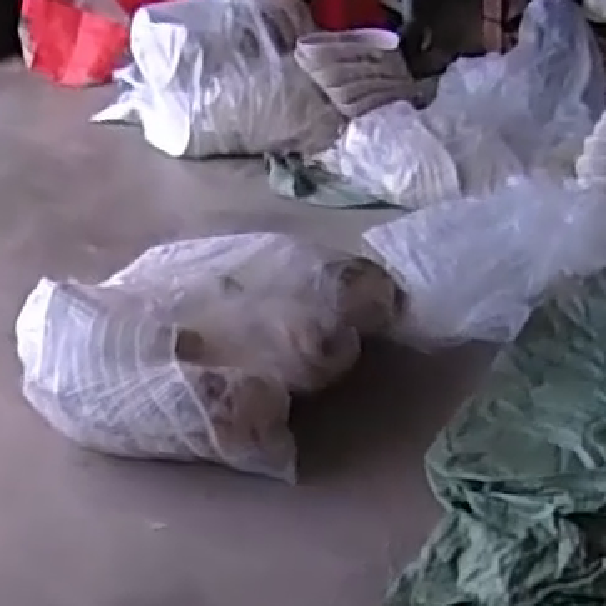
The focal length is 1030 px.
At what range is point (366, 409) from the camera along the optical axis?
1.639 m

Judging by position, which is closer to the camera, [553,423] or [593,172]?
[553,423]

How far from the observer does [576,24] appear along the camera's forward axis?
2318 millimetres

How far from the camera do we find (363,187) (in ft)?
7.408

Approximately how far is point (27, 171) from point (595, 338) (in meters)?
1.727

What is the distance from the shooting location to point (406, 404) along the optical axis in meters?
1.670

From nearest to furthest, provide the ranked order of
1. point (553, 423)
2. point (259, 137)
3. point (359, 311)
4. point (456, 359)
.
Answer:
1. point (553, 423)
2. point (359, 311)
3. point (456, 359)
4. point (259, 137)

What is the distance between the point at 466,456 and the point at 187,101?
1.424m

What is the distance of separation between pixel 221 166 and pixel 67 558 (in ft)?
4.792

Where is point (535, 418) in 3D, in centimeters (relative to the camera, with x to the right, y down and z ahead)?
(34.1, 16.9, 148.7)

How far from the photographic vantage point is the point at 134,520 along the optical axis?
1.388 metres

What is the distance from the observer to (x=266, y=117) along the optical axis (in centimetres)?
244.4

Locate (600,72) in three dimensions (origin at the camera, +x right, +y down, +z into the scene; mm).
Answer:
(691, -539, 2349)

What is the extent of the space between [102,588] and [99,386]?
0.272 meters

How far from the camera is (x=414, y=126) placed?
7.190 feet

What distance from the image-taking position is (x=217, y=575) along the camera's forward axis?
4.151 feet

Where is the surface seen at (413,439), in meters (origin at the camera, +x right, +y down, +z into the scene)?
(0.166, 0.206, 1.542)

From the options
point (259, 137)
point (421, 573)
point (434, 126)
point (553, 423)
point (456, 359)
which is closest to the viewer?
point (421, 573)

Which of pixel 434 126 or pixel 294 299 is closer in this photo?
pixel 294 299

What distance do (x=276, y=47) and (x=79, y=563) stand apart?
161.4 cm

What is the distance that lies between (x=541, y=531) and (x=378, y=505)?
0.254m

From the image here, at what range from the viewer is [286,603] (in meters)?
1.214

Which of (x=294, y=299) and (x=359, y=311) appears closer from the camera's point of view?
(x=294, y=299)
